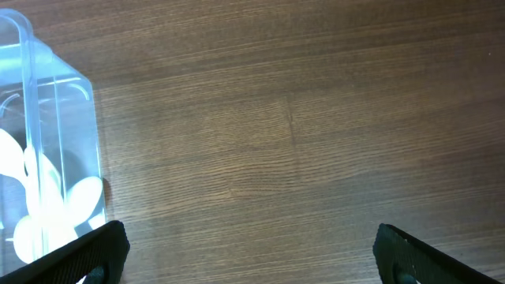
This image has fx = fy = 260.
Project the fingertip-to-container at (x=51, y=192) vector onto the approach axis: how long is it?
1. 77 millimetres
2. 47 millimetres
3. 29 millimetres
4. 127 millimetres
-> 4
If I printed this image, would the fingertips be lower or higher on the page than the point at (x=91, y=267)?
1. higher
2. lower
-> 1
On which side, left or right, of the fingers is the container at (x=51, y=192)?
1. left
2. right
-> 1
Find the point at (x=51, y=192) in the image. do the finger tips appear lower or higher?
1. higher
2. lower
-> 2
